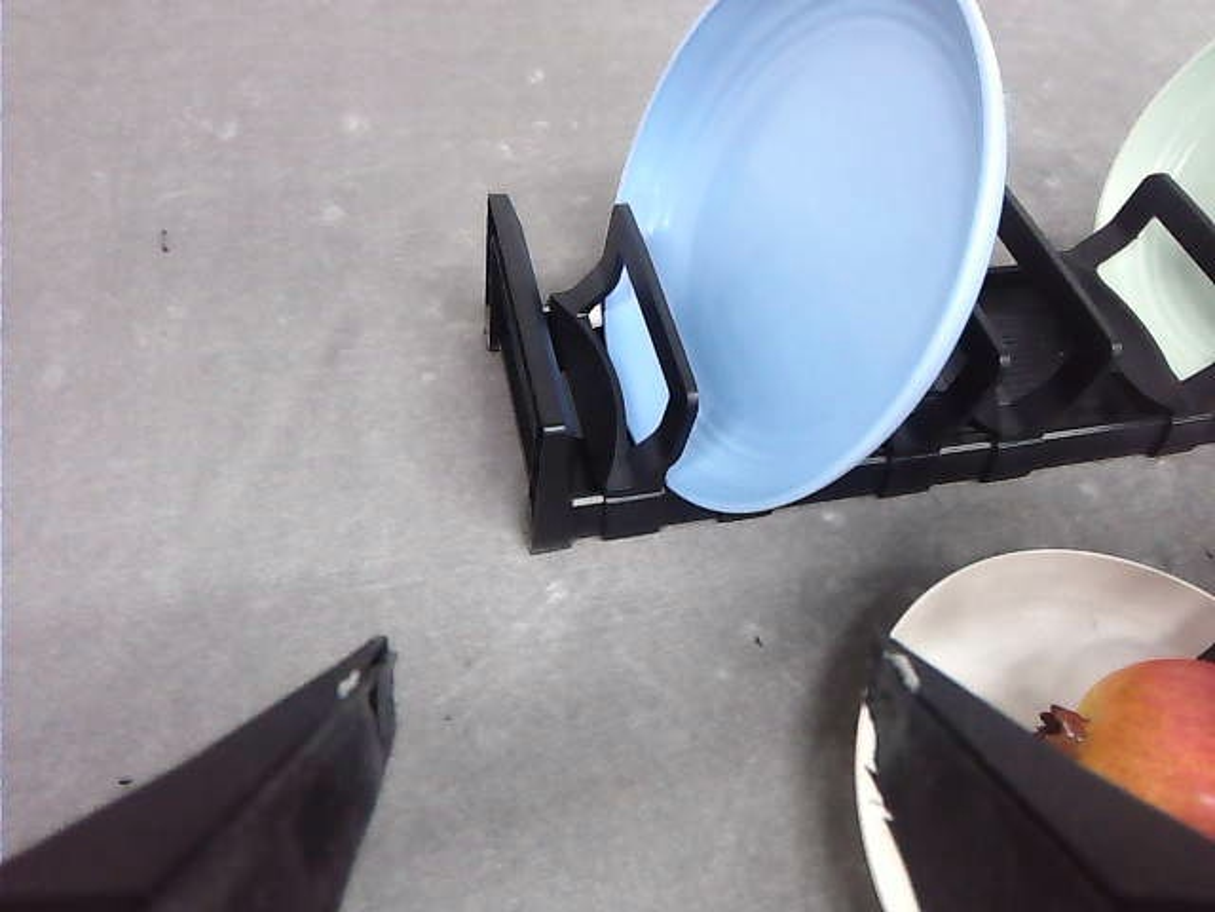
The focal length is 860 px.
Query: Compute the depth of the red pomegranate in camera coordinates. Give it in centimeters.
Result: 25.7 centimeters
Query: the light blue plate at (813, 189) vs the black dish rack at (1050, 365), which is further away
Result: The black dish rack
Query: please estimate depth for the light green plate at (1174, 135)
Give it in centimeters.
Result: 43.5 centimeters
